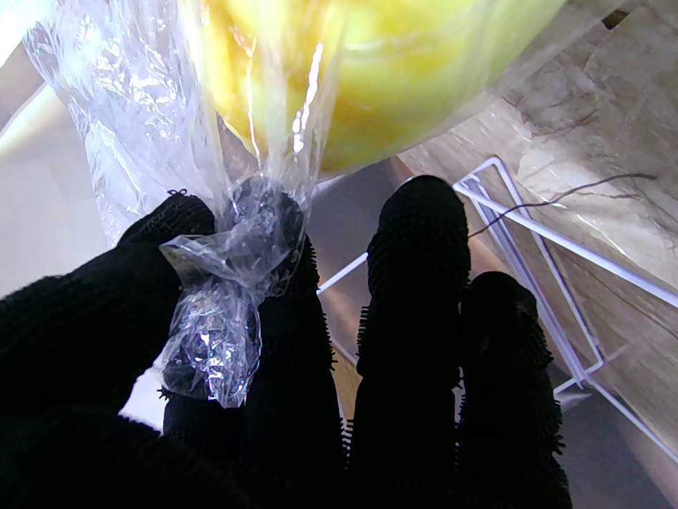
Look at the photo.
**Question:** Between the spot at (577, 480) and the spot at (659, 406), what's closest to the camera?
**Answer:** The spot at (659, 406).

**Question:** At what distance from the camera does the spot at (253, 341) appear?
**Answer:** 10.4 cm.

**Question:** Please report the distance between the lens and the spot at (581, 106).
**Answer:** 15.6 cm.

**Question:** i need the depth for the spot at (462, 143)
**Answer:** 29.9 cm.

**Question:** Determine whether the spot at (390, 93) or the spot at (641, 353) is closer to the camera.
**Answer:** The spot at (390, 93).

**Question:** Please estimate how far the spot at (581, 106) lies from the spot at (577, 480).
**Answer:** 40.3 cm.

